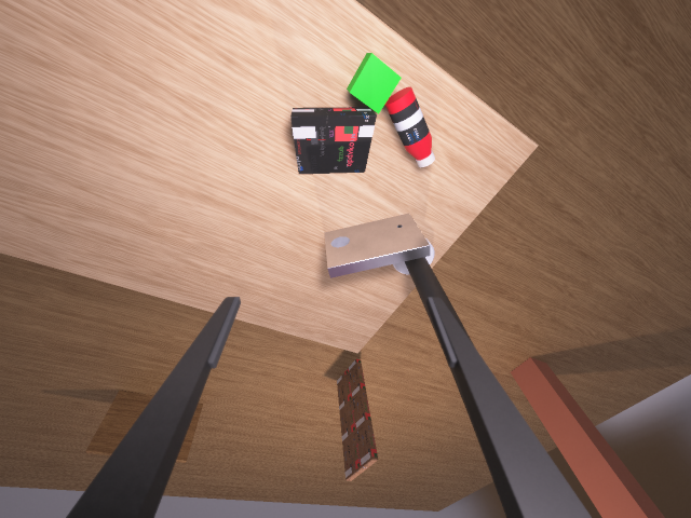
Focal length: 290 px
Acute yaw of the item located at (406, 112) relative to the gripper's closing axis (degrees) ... 57
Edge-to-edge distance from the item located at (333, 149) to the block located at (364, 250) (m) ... 0.100
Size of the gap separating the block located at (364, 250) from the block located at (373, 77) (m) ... 0.196
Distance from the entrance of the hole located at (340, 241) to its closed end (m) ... 0.013
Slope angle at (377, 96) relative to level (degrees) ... 0
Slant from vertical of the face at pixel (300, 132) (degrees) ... 55
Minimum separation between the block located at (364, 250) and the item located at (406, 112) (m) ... 0.098
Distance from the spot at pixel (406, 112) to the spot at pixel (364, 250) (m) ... 0.220
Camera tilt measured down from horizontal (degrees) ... 54
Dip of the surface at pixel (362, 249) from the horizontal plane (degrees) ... 90
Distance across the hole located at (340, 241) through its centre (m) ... 0.035
